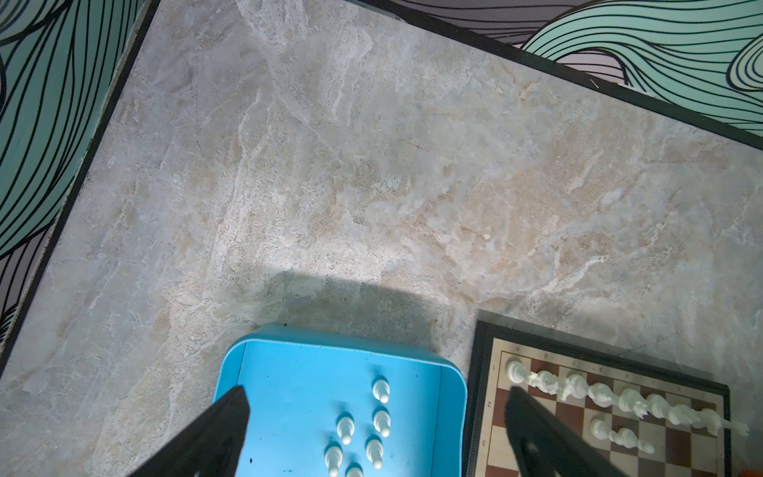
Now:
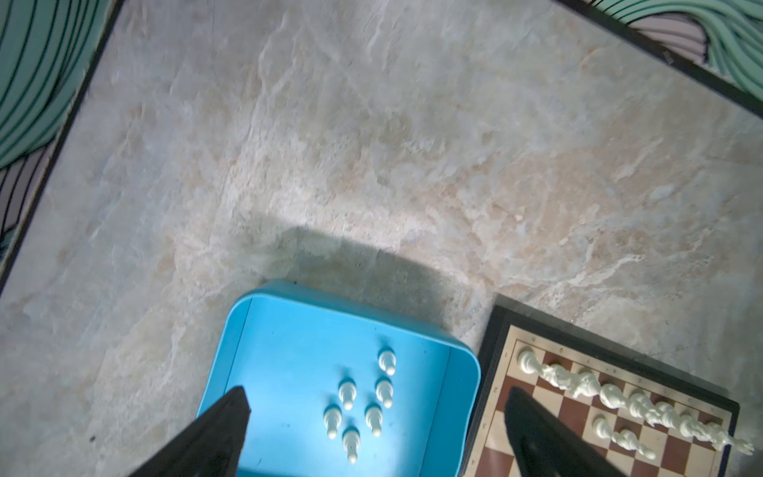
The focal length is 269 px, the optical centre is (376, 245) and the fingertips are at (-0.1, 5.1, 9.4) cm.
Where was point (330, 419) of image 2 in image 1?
[330, 458]
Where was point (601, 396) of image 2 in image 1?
[590, 396]
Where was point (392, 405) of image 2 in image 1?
[391, 434]
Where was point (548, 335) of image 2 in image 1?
[532, 343]
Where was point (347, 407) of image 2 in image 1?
[345, 442]
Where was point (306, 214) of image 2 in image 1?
[291, 259]
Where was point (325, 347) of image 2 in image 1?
[319, 384]
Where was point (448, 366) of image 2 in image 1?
[440, 387]
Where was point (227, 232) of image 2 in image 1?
[218, 285]
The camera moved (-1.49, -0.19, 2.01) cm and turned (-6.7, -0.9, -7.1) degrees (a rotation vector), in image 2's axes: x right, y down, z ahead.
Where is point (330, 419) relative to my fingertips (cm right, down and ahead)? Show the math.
Match in image 1: (330, 458)
Lens distortion: small, but non-square pixels can throw off triangulation
Depth ≈ 22.8 cm
Right of the camera ≈ -3.9 cm
Down from the camera ≈ 13.8 cm
Offset = (right, down, depth) - fingertips = (-3.9, 13.8, 22.8) - (-0.1, 5.1, 9.4) = (-3.8, 8.7, 13.4) cm
Would the fingertips close on that exact spot? no
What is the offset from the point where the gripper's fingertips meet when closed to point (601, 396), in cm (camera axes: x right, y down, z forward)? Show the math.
Match in image 1: (590, 396)
Lens distortion: small
Corrected for the turn = (590, 396) rotated by (6.7, 0.9, 7.1) degrees = (566, 382)
Shift in x = 566 - 601 = -35 px
Pixels from centre = 566 - 376 = 190 px
Depth = (focal length · move right - pixels from centre · move ahead) / shift = (269 · (-1.49) - 190 · 2.01) / (-35) = (-400.81 - 381.9) / (-35) = -782.71 / (-35) = 22.4 cm
Right of the camera ≈ 18.9 cm
Down from the camera ≈ 11.8 cm
Offset = (right, down, depth) - fingertips = (18.9, 11.8, 22.4) - (-0.1, 5.1, 9.4) = (19.0, 6.7, 13.0) cm
Would the fingertips close on that exact spot? no
